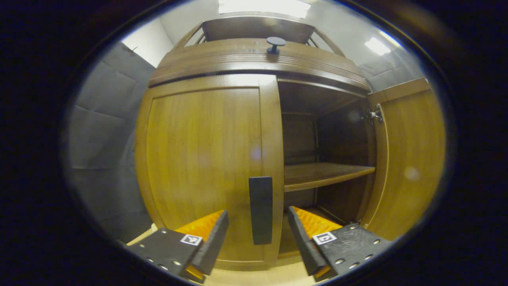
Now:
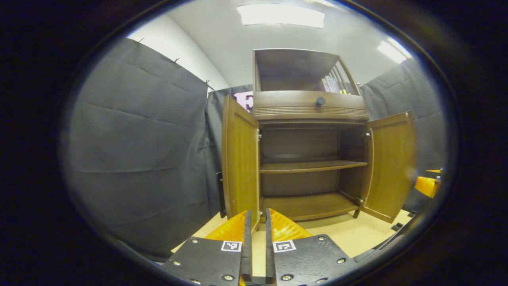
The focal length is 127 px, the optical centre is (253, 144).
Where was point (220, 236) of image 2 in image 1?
on the gripper
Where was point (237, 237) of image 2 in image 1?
on the gripper
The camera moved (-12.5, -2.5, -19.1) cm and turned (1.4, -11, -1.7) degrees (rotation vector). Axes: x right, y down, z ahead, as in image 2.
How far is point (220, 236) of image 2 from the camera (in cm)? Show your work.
In image 1: it moves with the camera, so can't triangulate
Depth ≈ 7.5 cm
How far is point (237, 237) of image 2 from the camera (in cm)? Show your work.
In image 1: it moves with the camera, so can't triangulate
Depth ≈ 7.7 cm
